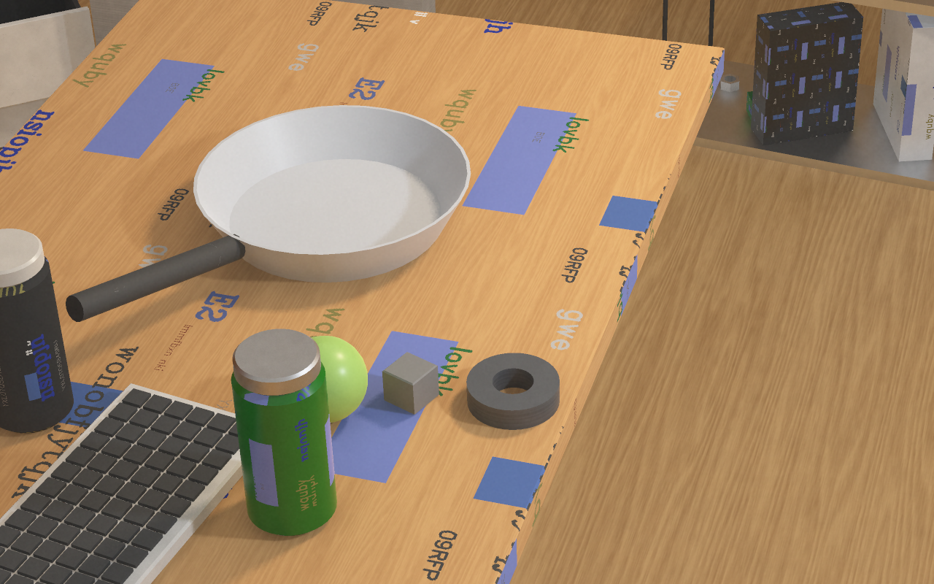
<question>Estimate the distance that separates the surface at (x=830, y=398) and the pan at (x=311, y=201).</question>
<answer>Measured in 3D, the distance from the surface at (x=830, y=398) to the pan at (x=311, y=201) is 1.33 meters.</answer>
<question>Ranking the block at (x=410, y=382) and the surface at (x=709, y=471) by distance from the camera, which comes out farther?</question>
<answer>Measured from the camera, the farther of the block at (x=410, y=382) and the surface at (x=709, y=471) is the surface at (x=709, y=471).</answer>
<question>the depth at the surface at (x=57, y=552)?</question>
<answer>The camera's distance to the surface at (x=57, y=552) comes out to 1.44 meters.</answer>
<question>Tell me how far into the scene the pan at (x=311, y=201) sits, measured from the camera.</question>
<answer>The depth of the pan at (x=311, y=201) is 1.83 meters.</answer>
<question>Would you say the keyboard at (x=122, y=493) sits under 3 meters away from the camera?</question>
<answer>yep</answer>
